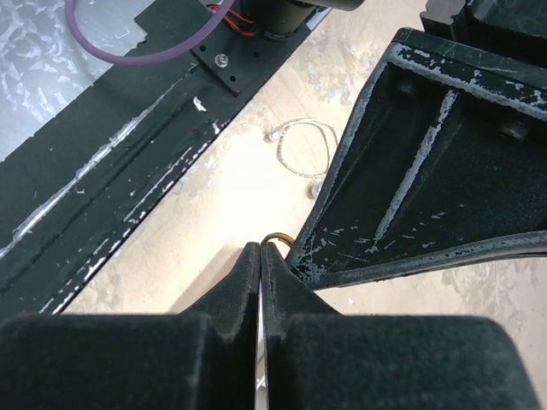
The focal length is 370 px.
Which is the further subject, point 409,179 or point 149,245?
point 149,245

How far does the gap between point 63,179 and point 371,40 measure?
0.384 meters

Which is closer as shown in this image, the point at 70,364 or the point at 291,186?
the point at 70,364

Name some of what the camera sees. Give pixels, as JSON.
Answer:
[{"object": "small coppery metal ring", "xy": [278, 240]}]

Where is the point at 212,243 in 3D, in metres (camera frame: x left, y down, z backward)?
(0.059, 0.037, -0.354)

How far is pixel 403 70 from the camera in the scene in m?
0.105

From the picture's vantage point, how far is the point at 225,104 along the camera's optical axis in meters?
0.372

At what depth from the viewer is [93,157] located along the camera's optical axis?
1.021 feet

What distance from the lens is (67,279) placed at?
29.8 centimetres

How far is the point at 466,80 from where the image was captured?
94 mm

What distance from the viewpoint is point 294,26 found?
0.378 metres

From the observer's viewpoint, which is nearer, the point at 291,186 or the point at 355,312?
the point at 291,186

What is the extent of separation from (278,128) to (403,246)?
301 mm

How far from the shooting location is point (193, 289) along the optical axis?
34.2cm

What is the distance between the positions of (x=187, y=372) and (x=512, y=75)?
97 mm

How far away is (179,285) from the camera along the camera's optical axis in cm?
33.7

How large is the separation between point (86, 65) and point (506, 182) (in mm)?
335

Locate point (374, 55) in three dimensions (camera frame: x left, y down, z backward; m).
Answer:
(-0.125, -0.185, -0.465)
